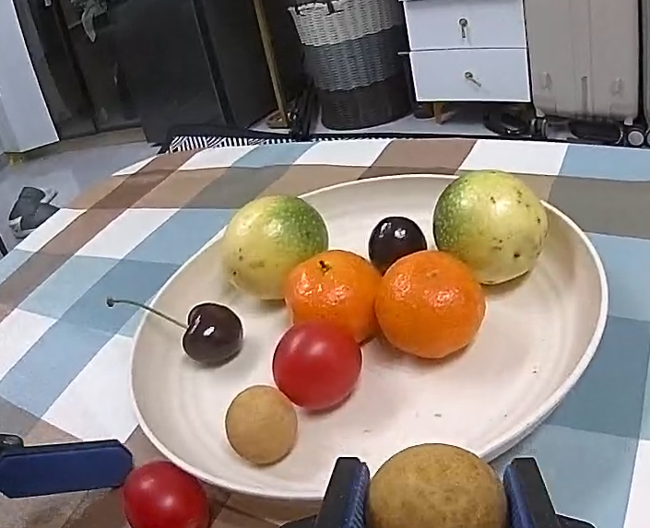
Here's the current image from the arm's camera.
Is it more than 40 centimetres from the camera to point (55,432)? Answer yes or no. No
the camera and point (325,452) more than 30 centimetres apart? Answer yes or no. No
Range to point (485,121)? 168.2 centimetres
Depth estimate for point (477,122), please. 171.4 centimetres
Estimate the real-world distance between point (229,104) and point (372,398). 202.8 centimetres
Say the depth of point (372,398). 21.3 centimetres
